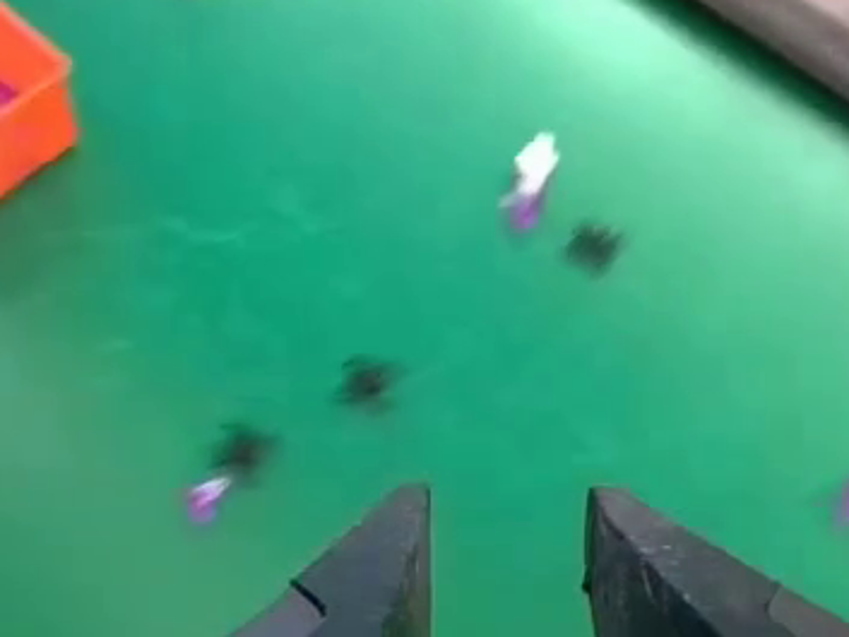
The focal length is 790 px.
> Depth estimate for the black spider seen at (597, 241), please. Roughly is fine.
about 42 centimetres
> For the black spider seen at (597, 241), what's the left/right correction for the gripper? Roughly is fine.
7 centimetres right
